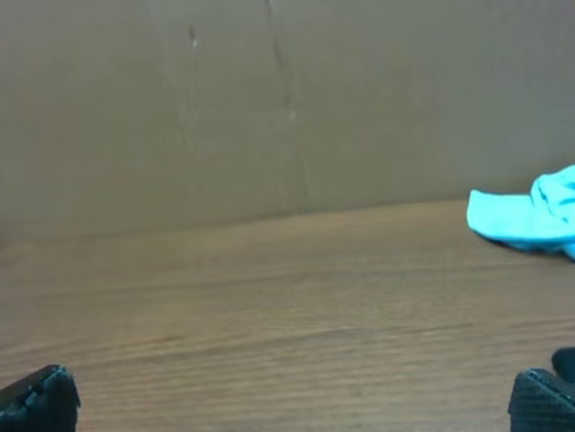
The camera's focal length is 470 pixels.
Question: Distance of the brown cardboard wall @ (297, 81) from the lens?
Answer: The depth is 0.579 meters.

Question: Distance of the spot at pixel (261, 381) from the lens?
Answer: The depth is 0.367 meters.

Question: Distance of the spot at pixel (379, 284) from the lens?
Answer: The depth is 0.460 meters.

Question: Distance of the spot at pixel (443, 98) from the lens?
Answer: The depth is 0.561 meters.

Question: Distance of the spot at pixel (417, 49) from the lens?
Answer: The depth is 0.544 meters.

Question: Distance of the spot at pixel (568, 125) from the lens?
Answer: The depth is 0.553 meters.

